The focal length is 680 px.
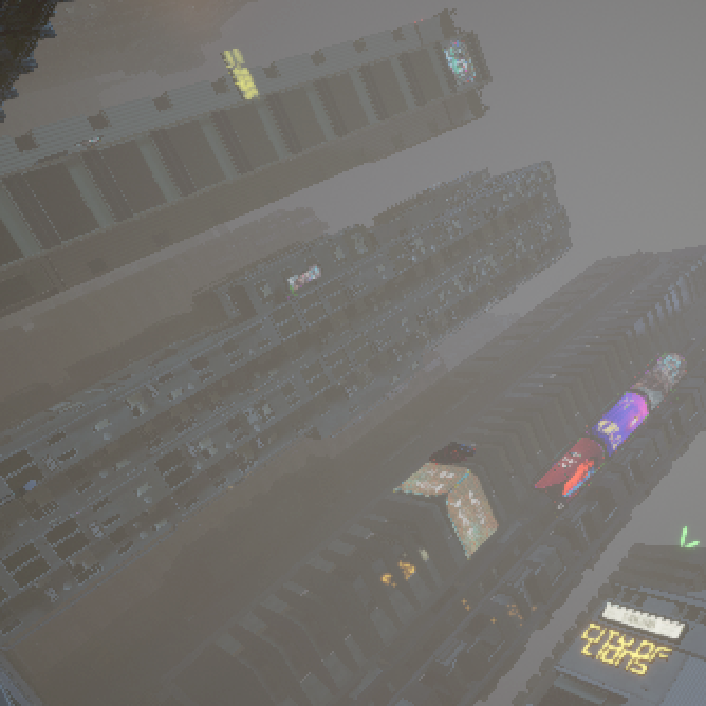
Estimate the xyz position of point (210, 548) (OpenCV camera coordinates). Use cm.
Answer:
(-1447, 2075, 7318)

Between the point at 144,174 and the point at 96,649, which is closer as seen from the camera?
the point at 144,174

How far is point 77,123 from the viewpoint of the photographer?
2375 inches

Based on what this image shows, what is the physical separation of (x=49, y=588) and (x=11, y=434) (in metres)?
13.0

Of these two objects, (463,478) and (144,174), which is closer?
(144,174)

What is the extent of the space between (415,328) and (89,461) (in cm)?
3331

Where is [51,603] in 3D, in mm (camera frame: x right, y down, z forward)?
(-22054, 18933, 53706)

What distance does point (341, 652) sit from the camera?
66447 millimetres

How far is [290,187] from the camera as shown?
70750mm

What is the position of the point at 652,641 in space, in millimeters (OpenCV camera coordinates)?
(30256, 29211, 63231)

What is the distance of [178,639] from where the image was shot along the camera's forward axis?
6721 centimetres

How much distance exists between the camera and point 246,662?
210 feet

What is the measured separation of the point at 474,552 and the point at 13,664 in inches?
1786

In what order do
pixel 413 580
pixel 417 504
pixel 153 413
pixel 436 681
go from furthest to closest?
pixel 417 504, pixel 413 580, pixel 436 681, pixel 153 413

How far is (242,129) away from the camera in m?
65.3

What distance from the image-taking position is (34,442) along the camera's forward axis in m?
52.0

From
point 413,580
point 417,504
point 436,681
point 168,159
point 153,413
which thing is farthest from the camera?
point 417,504

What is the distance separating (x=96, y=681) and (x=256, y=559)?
18.1 m

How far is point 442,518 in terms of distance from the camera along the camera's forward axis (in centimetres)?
7515

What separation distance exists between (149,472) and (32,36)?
3882 centimetres

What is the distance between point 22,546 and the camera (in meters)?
51.2

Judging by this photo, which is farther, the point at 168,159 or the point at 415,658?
the point at 415,658

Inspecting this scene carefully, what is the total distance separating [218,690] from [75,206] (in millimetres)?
42656
